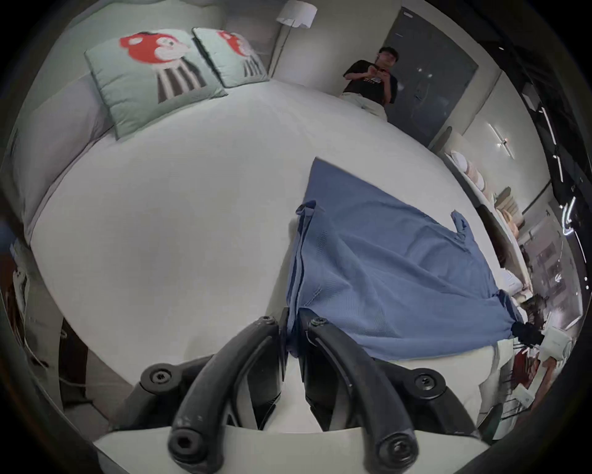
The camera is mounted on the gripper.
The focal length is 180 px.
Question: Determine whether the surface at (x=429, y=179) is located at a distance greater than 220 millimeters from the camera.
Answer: Yes.

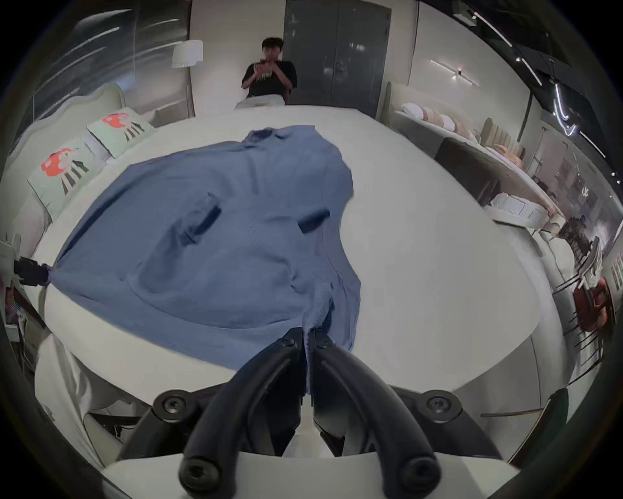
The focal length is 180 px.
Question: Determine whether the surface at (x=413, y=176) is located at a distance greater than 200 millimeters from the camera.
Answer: Yes.

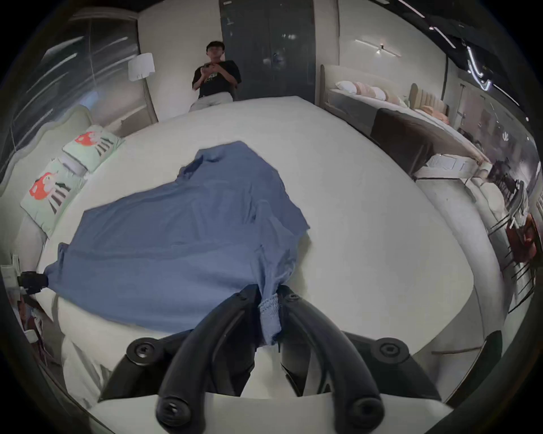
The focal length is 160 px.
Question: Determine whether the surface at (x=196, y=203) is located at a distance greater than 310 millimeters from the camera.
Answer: No.

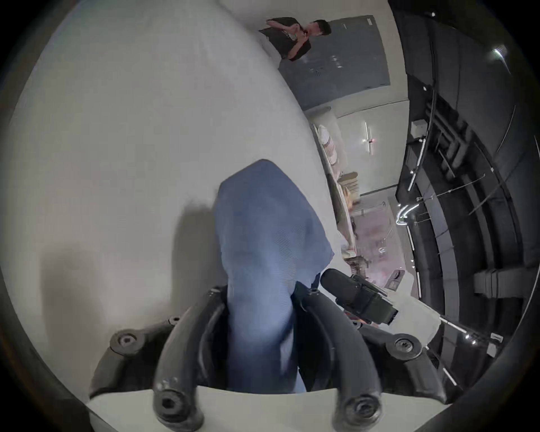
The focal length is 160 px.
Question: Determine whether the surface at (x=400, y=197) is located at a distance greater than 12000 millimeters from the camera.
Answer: No.

